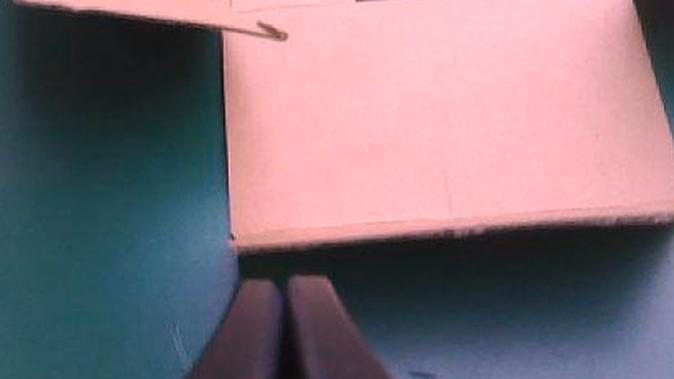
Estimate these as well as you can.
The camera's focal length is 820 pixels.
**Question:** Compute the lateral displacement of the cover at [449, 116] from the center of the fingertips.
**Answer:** right by 7.2 cm

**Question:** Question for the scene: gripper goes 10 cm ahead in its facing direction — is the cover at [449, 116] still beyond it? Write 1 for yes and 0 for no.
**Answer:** 1

